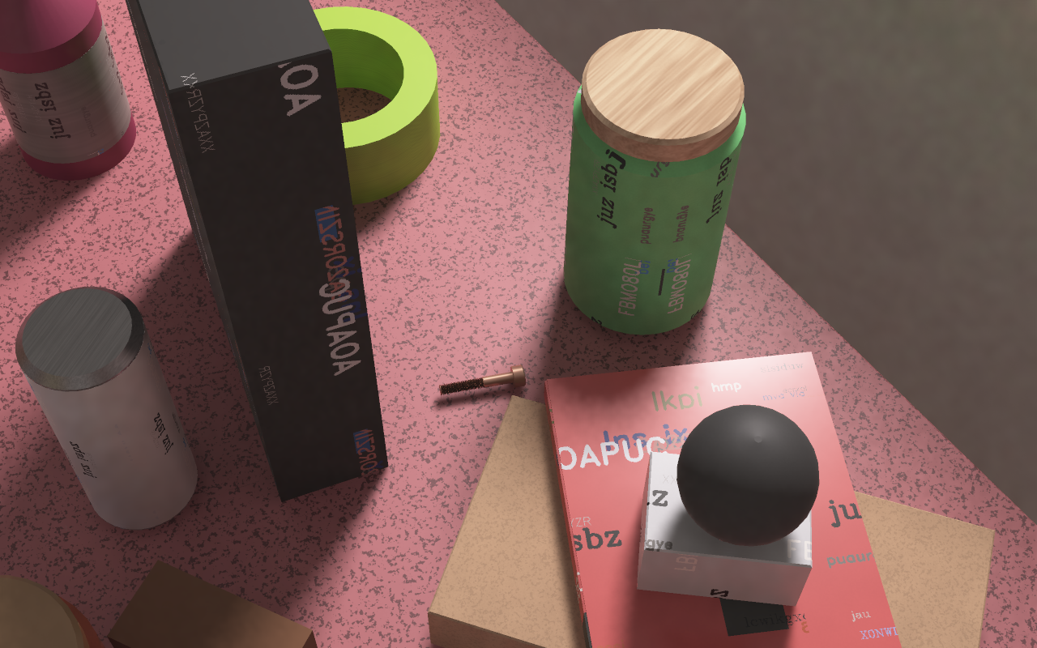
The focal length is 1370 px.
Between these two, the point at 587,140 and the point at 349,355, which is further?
the point at 587,140

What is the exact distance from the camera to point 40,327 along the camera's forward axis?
57.5cm

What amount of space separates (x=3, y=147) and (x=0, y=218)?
0.180 feet

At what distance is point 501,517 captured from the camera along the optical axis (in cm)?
63.5

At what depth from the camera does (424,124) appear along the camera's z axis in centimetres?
77.8

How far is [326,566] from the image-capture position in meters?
0.659

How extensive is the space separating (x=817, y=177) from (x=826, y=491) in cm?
49.0

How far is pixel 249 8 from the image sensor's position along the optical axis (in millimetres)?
470

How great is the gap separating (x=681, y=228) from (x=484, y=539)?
176 millimetres

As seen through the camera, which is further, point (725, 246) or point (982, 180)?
point (982, 180)

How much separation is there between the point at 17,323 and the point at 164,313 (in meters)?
0.078

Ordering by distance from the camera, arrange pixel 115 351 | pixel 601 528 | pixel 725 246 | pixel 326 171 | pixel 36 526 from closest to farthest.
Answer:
pixel 326 171
pixel 115 351
pixel 601 528
pixel 36 526
pixel 725 246

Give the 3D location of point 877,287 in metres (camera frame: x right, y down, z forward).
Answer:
(0.281, -0.028, 1.073)

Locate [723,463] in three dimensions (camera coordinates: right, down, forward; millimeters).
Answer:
(79, 54, 530)

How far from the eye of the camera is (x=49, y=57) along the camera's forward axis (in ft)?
2.371

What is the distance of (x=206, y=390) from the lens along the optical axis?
716 mm

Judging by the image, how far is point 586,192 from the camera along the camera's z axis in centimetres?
66.4
